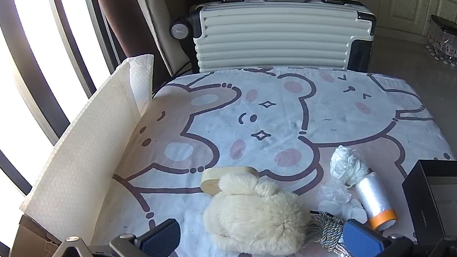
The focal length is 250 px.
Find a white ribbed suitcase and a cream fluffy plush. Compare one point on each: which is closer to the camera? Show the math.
White ribbed suitcase: at (246, 28), depth: about 55.0 cm
Cream fluffy plush: at (252, 217), depth: about 28.6 cm
Comparison: 28.6 < 55.0
Closer: cream fluffy plush
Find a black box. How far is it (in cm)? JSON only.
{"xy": [446, 194], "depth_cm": 36.4}
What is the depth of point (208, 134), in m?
0.486
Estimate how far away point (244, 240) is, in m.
0.295
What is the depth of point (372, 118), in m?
0.500
